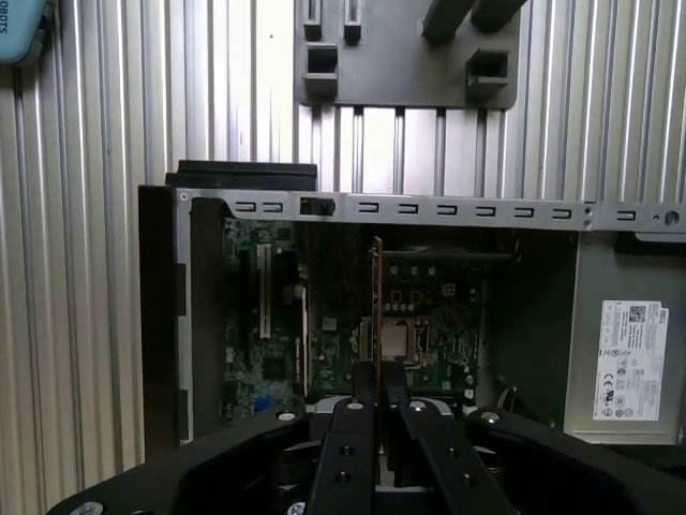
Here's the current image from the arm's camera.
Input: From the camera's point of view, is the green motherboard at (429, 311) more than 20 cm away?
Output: yep
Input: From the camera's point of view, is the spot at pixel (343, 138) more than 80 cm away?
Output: nope
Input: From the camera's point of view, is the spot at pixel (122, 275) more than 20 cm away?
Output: yep
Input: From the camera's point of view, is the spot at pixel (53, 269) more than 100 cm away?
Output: nope
